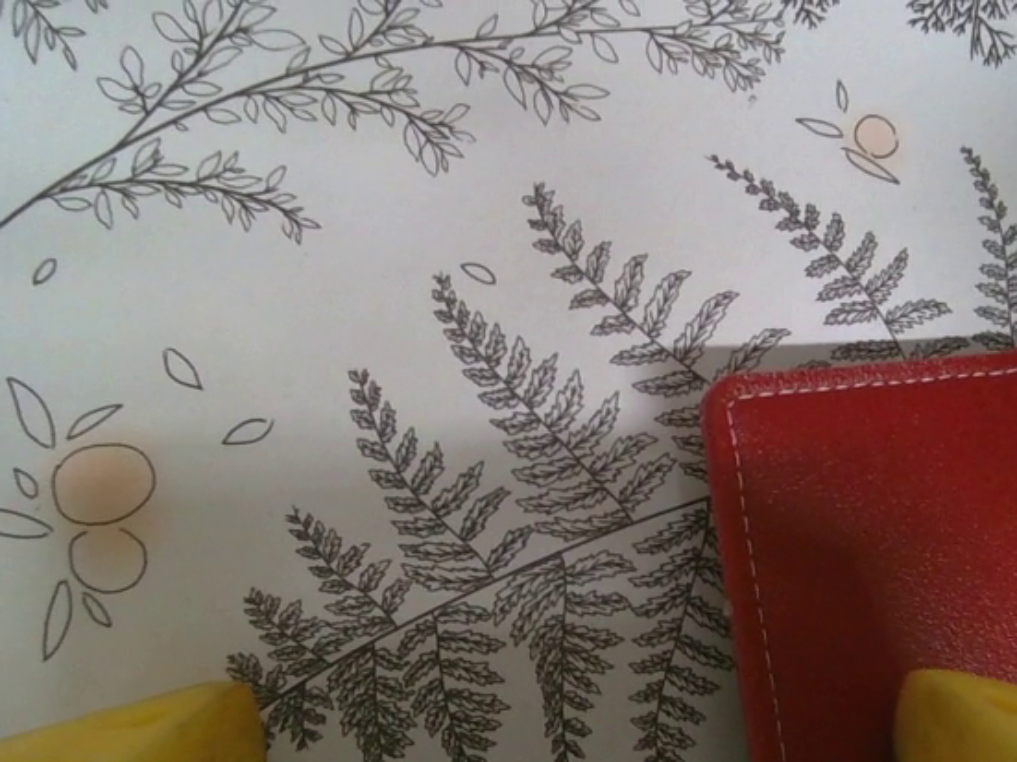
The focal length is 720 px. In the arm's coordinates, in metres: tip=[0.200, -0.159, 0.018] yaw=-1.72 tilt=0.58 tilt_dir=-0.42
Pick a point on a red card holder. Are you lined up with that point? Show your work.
Red card holder: pixel (905, 515)
Going straight down, the gripper lands at: (569, 693)
Offset right in the picture ≈ 0.046 m
Offset up in the picture ≈ 0.024 m
Picture right, in the arm's axes = (cos(yaw), sin(yaw)) = (cos(-1.72), sin(-1.72)) = (-0.149, -0.989)
Picture up, in the arm's axes = (-sin(yaw), cos(yaw)) = (0.989, -0.149)
Move = offset right · picture right + offset up · picture up = 0.046 · (-0.149, -0.989) + 0.024 · (0.989, -0.149) = (0.017, -0.049) m
Target = tip + move = (0.200, -0.159) + (0.017, -0.049) = (0.217, -0.208) m
Distance to move = √(0.017² + (-0.049)²) = 0.052 m
Lined up (within 0.02 m)? 0.052 ≥ 0.02, so no
